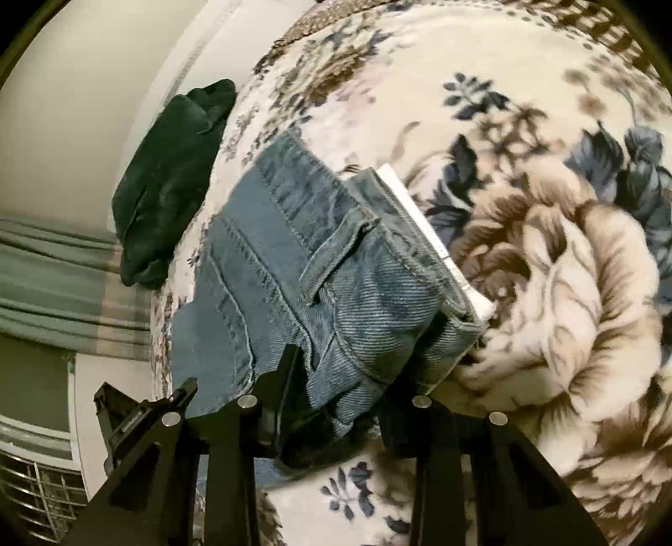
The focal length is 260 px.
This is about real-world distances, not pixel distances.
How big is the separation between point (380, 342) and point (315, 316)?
0.046 metres

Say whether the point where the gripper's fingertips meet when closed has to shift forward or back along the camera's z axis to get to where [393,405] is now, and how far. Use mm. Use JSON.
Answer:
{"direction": "back", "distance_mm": 52}

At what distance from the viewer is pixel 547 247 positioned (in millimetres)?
138

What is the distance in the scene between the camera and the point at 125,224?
959mm

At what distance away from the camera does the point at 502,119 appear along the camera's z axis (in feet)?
0.539

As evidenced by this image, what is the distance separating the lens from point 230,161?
0.672 m

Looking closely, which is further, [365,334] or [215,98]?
[215,98]

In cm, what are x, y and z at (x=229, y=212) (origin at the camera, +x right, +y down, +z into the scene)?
(-9.1, -6.3, 20.4)

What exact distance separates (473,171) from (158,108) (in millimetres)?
1809

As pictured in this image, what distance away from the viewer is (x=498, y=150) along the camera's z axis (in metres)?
0.170

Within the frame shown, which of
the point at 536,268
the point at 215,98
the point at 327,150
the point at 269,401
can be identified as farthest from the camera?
the point at 215,98

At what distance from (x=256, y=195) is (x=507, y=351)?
0.707ft

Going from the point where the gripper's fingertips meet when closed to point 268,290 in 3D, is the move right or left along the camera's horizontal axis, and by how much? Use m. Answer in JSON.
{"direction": "left", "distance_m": 0.042}

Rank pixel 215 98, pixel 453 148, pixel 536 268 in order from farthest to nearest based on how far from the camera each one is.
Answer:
pixel 215 98, pixel 453 148, pixel 536 268

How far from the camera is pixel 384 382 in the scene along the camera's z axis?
3.47 inches

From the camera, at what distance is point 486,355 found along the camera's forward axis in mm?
158

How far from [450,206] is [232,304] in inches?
7.78

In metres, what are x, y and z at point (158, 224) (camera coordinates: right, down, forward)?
(-0.769, -0.267, 0.907)

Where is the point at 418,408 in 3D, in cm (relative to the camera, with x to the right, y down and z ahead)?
(2.7, 3.9, 7.2)

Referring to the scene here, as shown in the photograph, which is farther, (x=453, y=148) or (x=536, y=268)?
(x=453, y=148)

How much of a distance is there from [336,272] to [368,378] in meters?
0.049

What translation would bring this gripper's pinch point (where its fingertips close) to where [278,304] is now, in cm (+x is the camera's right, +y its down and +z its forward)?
(-3.4, -2.5, 1.9)

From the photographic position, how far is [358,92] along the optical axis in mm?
311

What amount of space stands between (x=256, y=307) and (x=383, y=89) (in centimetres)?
32.8

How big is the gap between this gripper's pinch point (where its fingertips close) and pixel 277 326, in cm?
4.0

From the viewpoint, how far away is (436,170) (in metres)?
0.212
